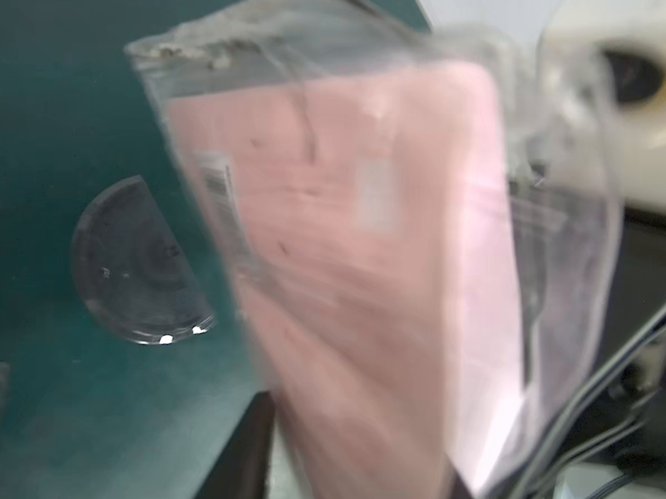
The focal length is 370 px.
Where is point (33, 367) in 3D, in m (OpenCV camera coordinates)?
(-0.140, 0.051, 0.181)

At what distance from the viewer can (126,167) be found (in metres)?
0.225

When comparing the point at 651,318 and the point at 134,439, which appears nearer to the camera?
the point at 651,318

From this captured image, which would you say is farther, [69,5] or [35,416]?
[69,5]

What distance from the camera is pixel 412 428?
7.7 centimetres

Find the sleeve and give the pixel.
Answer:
(360,228)

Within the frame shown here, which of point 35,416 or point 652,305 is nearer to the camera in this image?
point 652,305

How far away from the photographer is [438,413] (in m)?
0.077

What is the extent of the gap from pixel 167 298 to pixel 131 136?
98 mm

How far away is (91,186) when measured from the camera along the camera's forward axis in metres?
0.211

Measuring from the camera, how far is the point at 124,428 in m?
0.199

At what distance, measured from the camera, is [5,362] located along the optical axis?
0.175 metres

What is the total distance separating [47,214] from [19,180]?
0.020 m

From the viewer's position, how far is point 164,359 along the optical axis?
0.713 ft

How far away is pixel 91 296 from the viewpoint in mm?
201

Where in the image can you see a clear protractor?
(138, 265)

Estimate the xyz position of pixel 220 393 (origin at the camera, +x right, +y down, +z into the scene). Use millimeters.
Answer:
(-67, 79, 233)

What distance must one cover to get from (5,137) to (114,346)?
11.7 centimetres

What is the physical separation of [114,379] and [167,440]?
4.2 centimetres
